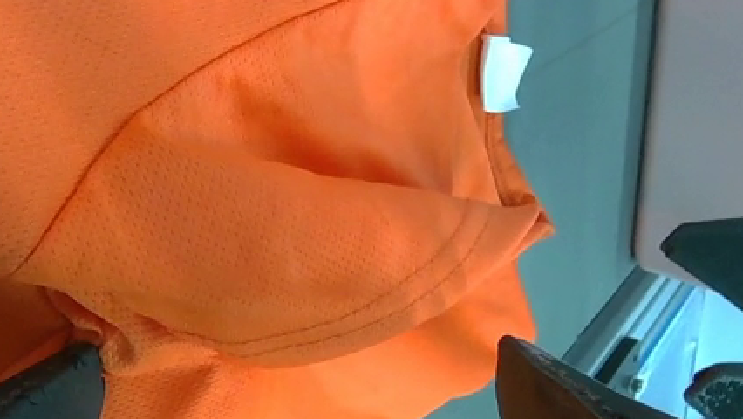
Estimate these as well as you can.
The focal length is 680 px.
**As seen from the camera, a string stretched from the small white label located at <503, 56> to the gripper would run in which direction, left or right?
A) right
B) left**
B) left

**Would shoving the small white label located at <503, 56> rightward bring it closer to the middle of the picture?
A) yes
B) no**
B) no

